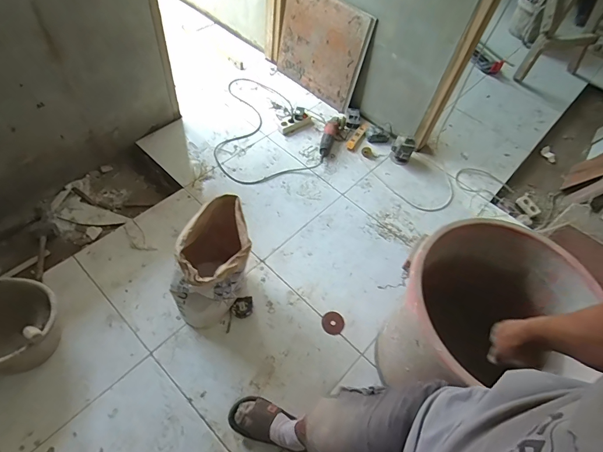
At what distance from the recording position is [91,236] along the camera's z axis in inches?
58.95

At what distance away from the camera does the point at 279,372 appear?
1232 millimetres

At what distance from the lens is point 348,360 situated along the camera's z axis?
127.6cm

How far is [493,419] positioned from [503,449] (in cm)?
6.0

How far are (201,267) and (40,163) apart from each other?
837 mm

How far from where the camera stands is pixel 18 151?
1404 mm

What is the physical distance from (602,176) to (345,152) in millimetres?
1199

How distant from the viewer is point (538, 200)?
184.9cm

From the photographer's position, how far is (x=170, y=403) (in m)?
1.138

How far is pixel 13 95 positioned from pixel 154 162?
0.579 meters

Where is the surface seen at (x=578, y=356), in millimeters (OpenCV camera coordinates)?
(354, 167, 479)

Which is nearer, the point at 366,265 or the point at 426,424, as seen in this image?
the point at 426,424

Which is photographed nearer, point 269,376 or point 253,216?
point 269,376

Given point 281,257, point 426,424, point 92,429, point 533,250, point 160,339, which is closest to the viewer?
point 426,424

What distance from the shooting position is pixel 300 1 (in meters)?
1.965

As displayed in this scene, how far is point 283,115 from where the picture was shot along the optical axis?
2.022 meters

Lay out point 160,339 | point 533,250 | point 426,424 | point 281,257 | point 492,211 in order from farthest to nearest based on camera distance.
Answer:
point 492,211 > point 281,257 > point 160,339 > point 533,250 > point 426,424

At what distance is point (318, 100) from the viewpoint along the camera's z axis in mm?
2151

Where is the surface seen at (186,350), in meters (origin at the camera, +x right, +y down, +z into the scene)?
(-0.386, 0.417, 1.229)

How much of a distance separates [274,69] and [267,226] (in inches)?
47.22

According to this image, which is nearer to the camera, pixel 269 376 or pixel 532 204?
pixel 269 376

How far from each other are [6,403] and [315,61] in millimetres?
1985

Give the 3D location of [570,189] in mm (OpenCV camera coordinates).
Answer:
(1354, -184, 1872)
